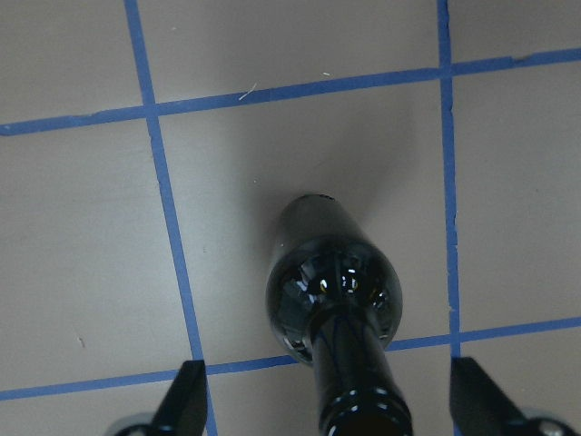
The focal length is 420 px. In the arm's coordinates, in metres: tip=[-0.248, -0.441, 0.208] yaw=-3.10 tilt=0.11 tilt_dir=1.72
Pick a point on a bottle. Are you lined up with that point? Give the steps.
Bottle: pixel (333, 292)
Going straight down, the gripper lands at: (325, 370)
Gap right in the picture ≈ 0.007 m
Gap up in the picture ≈ 0.015 m
Picture right, in the arm's axes = (cos(yaw), sin(yaw)) = (cos(-3.10), sin(-3.10)) = (-0.999, -0.042)
Picture up, in the arm's axes = (-sin(yaw), cos(yaw)) = (0.042, -0.999)
Move = gap right · picture right + gap up · picture up = 0.007 · (-0.999, -0.042) + 0.015 · (0.042, -0.999) = (-0.006, -0.015) m
Goal = tip + move = (-0.248, -0.441) + (-0.006, -0.015) = (-0.254, -0.456) m
Distance to move = √((-0.006)² + (-0.015)²) = 0.016 m
Lined up (within 0.02 m)? 0.016 < 0.02, so yes
